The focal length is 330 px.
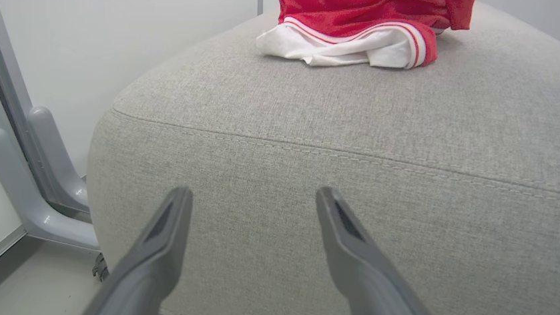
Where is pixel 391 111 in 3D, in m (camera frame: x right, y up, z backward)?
(0.081, 0.033, -0.241)

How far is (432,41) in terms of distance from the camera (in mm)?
284

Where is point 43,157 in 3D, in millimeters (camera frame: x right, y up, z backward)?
(-392, 0, -515)

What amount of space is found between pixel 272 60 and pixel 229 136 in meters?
0.105

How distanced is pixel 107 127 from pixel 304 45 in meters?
0.195

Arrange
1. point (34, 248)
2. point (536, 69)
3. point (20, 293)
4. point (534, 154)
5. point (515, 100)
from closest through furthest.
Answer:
point (534, 154) < point (515, 100) < point (536, 69) < point (20, 293) < point (34, 248)

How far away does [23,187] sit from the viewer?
486mm

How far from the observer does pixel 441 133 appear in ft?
0.738

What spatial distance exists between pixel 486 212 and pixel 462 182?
0.022 metres

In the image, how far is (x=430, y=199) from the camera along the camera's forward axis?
0.687 ft

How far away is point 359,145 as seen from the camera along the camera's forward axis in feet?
0.741

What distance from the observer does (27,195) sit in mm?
493

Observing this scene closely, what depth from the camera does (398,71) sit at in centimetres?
28.5

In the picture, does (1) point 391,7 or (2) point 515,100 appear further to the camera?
(1) point 391,7

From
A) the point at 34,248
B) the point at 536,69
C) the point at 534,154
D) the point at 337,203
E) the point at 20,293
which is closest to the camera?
the point at 337,203

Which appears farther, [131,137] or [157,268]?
[131,137]

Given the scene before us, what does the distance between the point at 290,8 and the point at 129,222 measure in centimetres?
25.7

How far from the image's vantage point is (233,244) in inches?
10.04

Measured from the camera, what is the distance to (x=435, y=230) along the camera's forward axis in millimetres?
209

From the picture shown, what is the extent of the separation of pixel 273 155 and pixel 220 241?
0.277ft

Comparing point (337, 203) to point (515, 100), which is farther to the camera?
point (515, 100)

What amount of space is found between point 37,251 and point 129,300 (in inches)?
25.36

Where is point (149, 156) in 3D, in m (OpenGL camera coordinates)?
(-0.107, 0.001, -0.263)
